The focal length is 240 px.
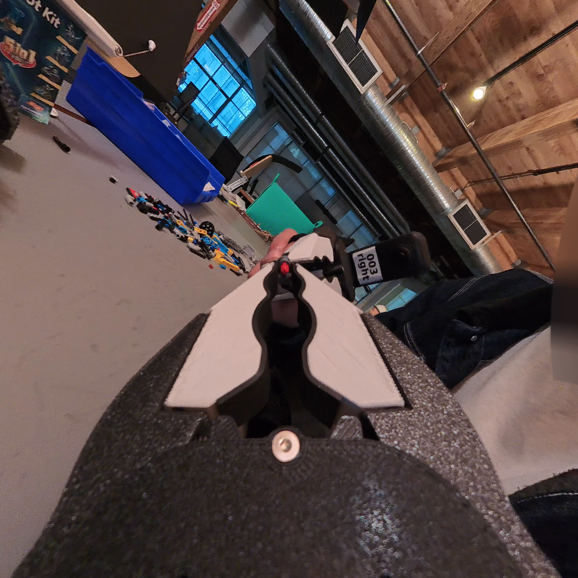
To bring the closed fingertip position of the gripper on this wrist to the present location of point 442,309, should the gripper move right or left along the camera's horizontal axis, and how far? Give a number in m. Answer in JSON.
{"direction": "right", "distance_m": 0.252}

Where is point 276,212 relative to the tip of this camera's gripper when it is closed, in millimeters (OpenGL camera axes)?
(-77, 452, -1337)

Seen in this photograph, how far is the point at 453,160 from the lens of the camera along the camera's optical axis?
3358mm

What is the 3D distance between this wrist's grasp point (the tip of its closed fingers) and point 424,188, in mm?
4171

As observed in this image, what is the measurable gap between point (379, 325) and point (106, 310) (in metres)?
0.20

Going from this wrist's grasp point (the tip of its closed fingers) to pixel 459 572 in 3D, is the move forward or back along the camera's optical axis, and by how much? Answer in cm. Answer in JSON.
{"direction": "back", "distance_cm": 11.6}

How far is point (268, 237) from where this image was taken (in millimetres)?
1315

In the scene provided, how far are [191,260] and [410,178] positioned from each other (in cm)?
405.2

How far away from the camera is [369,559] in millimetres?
38

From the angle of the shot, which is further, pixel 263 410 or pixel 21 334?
pixel 263 410

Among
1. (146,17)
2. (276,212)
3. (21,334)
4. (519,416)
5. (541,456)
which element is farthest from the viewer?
(276,212)

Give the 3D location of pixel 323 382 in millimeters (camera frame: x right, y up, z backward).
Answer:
(10, -27, -69)

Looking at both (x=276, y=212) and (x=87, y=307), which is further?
(x=276, y=212)

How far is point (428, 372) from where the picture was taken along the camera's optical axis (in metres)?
0.07

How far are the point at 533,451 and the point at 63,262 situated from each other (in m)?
0.44

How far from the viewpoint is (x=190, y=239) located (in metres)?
0.41

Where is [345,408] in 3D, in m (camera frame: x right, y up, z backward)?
(0.015, -0.032, -0.065)

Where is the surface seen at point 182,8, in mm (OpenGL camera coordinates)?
(-185, 487, -421)

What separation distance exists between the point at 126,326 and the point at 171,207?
1.218ft

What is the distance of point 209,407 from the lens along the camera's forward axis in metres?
0.06

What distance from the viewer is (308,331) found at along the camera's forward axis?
0.10 m

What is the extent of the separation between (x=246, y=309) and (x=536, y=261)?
18.440ft

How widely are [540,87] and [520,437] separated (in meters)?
3.66

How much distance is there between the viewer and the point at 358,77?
2.99m

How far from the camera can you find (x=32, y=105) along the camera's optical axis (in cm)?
30.5

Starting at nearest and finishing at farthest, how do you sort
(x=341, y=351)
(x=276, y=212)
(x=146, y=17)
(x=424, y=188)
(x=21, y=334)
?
(x=341, y=351) < (x=21, y=334) < (x=146, y=17) < (x=276, y=212) < (x=424, y=188)

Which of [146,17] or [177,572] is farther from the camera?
[146,17]
